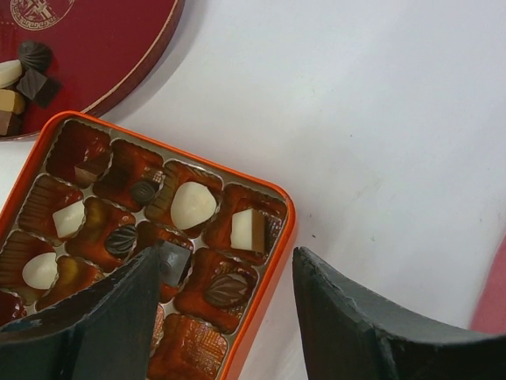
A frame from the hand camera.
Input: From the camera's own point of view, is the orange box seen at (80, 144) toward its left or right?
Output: left
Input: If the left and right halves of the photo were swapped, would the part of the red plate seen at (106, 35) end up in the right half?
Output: yes
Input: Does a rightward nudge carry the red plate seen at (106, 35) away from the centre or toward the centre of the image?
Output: toward the centre
